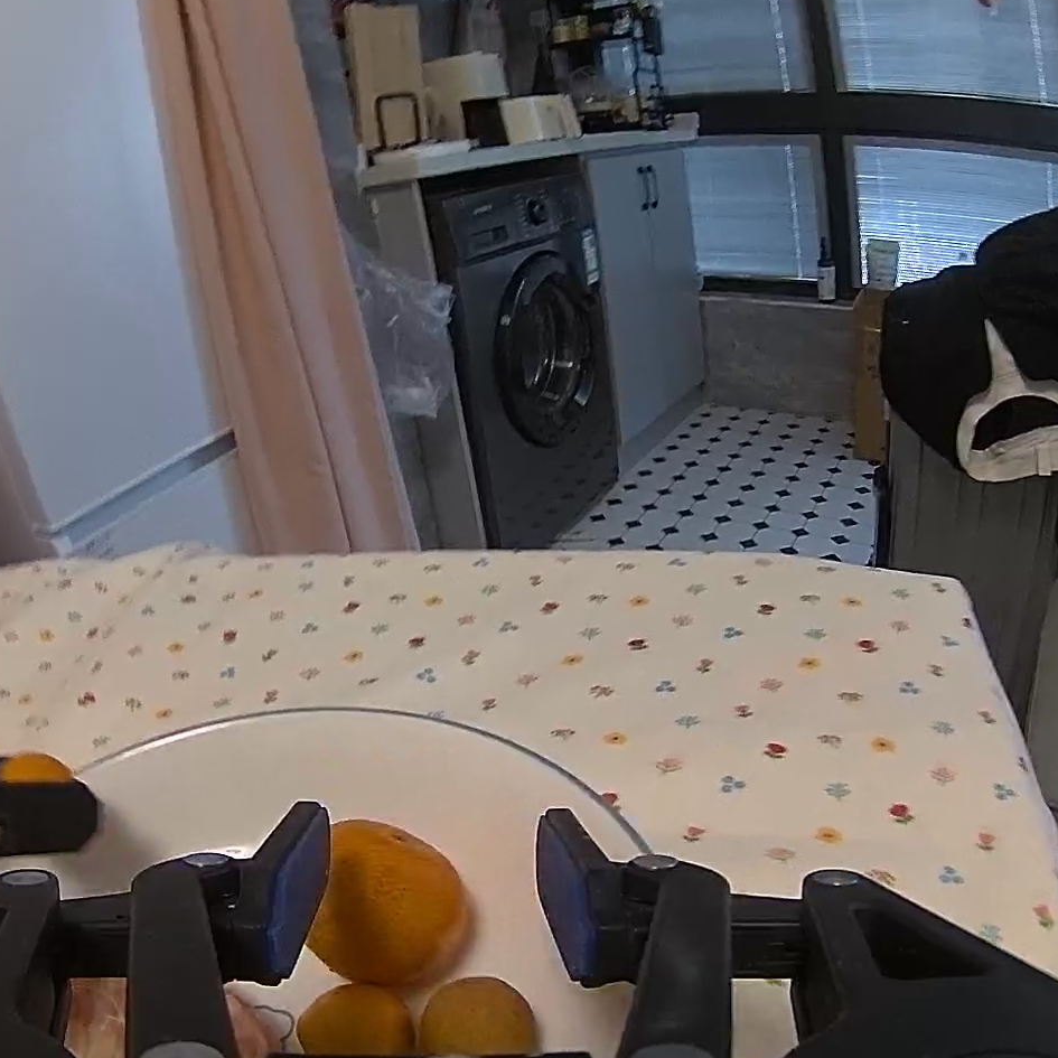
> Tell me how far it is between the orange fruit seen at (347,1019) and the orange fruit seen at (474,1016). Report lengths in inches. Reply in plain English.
The Euclidean distance from the orange fruit seen at (347,1019) to the orange fruit seen at (474,1016) measures 1.1 inches.
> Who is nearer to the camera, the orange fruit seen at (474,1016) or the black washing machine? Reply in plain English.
When the orange fruit seen at (474,1016) and the black washing machine are compared by distance to the camera, the closer is the orange fruit.
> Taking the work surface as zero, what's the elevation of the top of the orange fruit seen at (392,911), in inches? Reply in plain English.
Measured up from the work surface, the highest point of the orange fruit seen at (392,911) is at 1.9 inches.
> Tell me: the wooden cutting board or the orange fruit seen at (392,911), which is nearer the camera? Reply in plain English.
From the camera's viewpoint, the closer of the wooden cutting board and the orange fruit seen at (392,911) is the orange fruit.
